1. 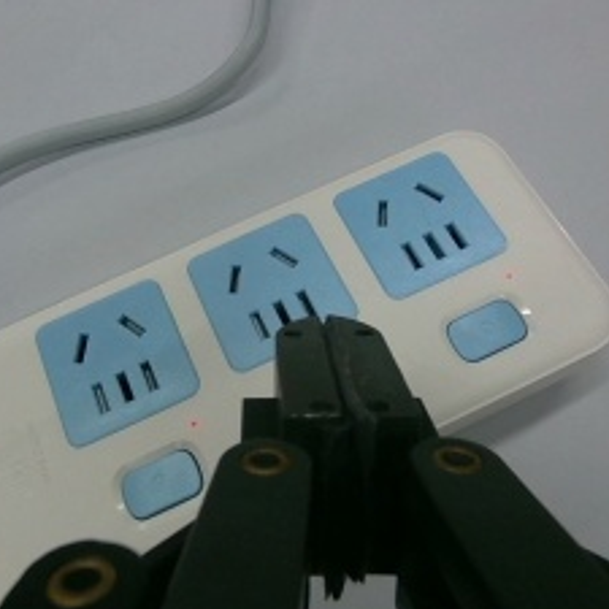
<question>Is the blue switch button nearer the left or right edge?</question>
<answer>right</answer>
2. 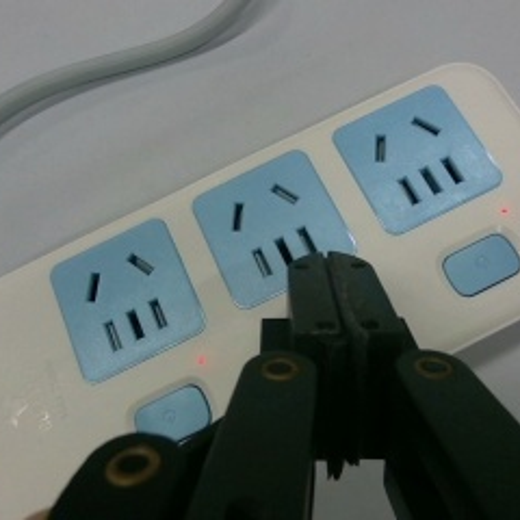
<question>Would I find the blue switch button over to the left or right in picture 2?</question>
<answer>right</answer>
